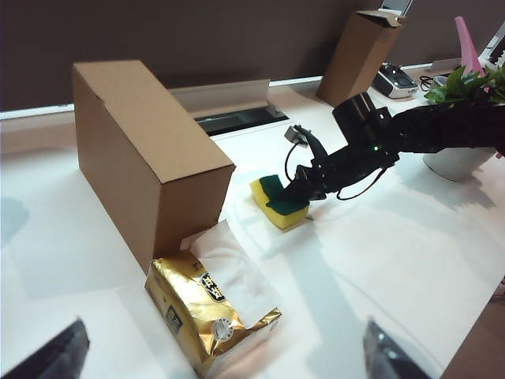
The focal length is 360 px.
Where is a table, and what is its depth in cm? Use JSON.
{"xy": [410, 261], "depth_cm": 64.0}
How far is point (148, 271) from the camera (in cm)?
42.8
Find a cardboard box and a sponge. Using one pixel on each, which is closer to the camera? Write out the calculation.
Cardboard box: pixel (151, 158), depth ≈ 36.5 cm
Sponge: pixel (276, 204), depth ≈ 60.0 cm
Comparison: 36.5 < 60.0
Closer: cardboard box
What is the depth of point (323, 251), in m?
0.591
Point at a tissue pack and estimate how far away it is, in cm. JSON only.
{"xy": [209, 312], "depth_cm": 38.3}
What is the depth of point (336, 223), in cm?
65.3
